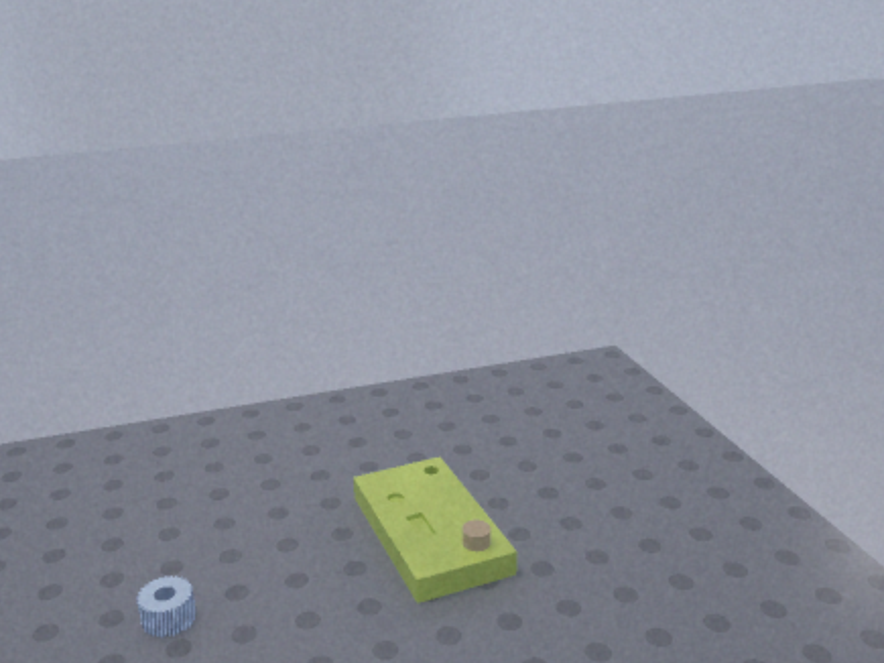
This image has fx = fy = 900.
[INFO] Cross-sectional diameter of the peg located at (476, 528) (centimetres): 2
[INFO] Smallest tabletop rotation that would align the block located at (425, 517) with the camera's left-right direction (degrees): 67
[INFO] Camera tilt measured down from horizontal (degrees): 24
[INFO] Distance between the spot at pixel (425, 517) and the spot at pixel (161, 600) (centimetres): 20
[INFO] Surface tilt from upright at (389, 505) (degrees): 85
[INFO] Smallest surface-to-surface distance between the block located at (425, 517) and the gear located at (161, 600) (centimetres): 15
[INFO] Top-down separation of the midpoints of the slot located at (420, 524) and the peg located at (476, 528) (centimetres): 5
